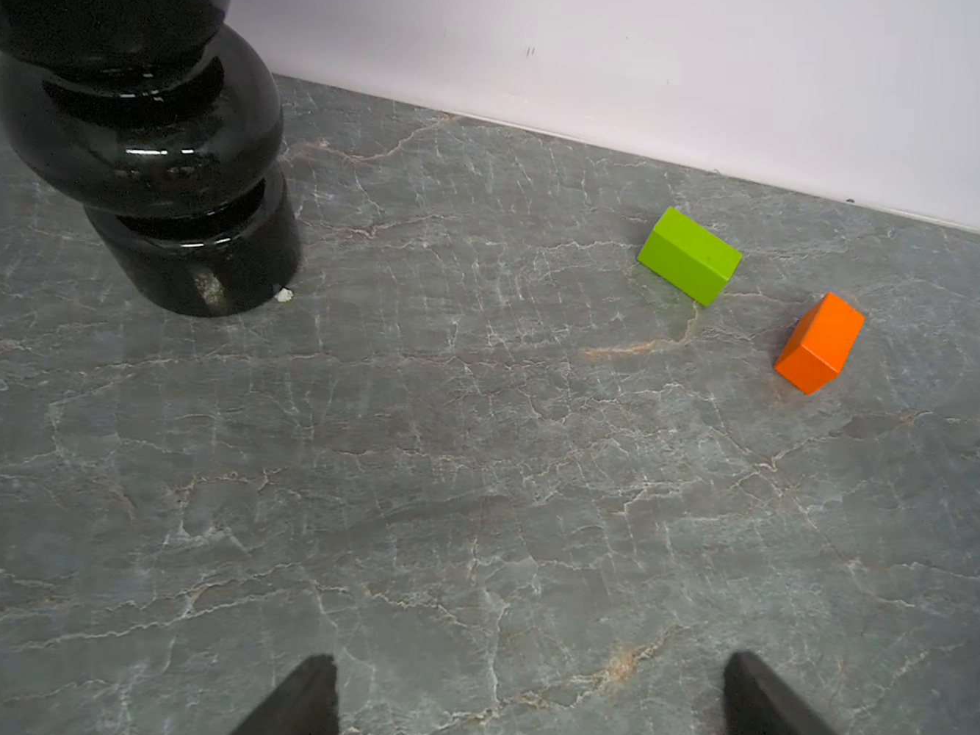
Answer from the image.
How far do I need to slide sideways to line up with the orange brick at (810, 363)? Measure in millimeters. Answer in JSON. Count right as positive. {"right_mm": 188}
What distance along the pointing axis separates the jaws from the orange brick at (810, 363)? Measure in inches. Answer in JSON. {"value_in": 9.2}
